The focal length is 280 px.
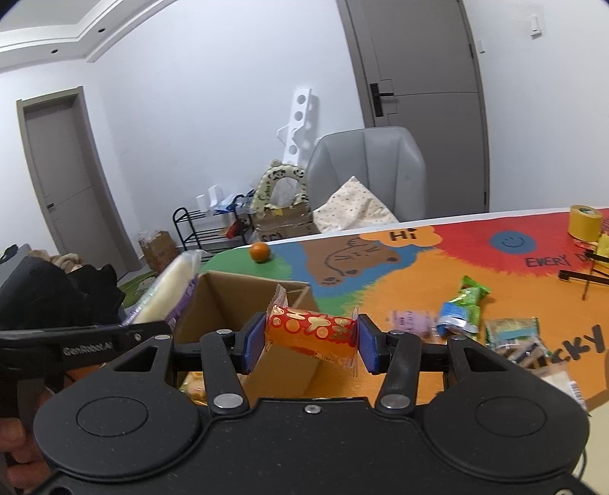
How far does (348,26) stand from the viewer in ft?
4.702

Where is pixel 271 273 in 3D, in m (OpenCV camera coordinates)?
(-0.074, 0.040, 0.521)

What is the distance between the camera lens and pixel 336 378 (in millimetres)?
288

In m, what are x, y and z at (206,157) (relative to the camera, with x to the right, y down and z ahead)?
(-0.838, -0.744, 2.061)

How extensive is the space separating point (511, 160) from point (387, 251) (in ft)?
4.676

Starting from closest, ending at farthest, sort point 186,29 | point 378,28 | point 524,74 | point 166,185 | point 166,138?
point 524,74, point 378,28, point 186,29, point 166,138, point 166,185

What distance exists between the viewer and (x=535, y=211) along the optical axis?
50.4cm

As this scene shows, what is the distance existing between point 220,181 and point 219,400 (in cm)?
227.7

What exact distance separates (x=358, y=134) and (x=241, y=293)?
96.1 cm

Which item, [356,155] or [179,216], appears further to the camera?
[179,216]

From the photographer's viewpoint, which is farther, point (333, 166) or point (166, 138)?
point (166, 138)

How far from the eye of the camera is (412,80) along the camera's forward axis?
1.549 meters

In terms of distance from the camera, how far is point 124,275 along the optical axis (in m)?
2.533

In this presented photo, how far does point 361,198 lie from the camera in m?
1.056

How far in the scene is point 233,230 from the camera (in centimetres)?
210.8

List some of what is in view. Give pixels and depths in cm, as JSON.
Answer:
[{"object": "crinkly red-orange foil snack pack", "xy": [310, 333], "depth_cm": 12.7}]

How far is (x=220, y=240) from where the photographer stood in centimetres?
229.2

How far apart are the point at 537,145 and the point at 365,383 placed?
4.625 ft
